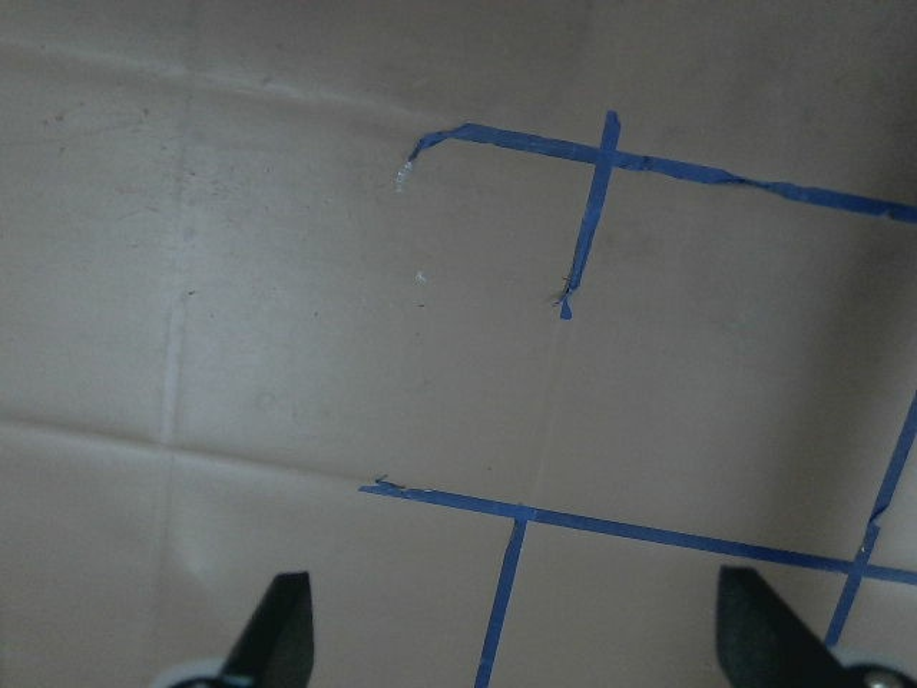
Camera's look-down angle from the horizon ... 76 degrees
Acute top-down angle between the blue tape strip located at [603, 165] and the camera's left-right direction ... 78 degrees
